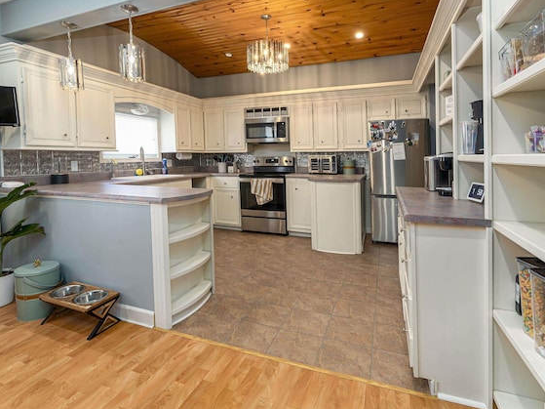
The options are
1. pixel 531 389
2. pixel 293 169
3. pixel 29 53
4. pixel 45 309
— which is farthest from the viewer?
pixel 293 169

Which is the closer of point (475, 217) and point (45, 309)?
point (475, 217)

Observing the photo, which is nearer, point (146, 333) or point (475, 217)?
point (475, 217)

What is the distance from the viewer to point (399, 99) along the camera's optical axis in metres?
4.65

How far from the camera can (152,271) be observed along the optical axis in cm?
232

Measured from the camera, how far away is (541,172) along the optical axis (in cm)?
141

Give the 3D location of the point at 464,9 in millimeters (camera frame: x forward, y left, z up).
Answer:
(1995, -1155, 1174)

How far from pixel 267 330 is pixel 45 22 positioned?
128 inches

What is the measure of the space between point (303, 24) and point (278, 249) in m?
2.94

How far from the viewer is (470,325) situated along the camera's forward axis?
5.09 ft

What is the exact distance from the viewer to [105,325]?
237cm

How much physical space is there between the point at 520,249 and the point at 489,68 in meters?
0.81

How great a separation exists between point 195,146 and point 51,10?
301 centimetres

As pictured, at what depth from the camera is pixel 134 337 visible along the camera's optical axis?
2.22 meters

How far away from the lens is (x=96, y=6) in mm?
2590

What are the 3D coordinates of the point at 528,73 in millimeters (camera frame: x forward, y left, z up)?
(1096, -844, 430)

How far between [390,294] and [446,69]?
1982 mm

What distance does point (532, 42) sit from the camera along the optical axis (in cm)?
116

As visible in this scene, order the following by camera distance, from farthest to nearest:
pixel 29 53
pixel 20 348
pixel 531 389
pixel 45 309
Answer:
pixel 29 53
pixel 45 309
pixel 20 348
pixel 531 389

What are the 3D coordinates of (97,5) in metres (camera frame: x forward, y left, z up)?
(2.58, 1.40, 1.60)

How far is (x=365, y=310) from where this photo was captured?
2576mm

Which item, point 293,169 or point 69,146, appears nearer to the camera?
point 69,146

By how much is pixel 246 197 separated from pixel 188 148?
1323mm
